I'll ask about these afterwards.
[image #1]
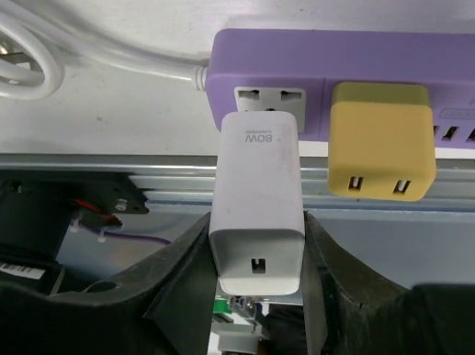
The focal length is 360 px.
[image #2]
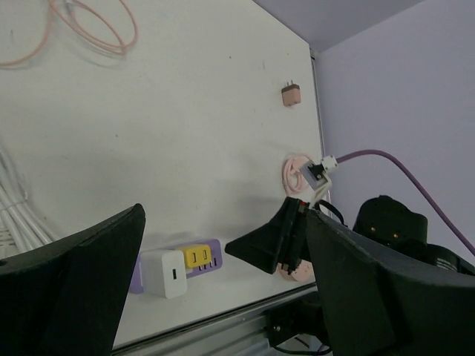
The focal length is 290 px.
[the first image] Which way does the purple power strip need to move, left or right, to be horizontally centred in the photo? left
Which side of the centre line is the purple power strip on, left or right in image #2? left
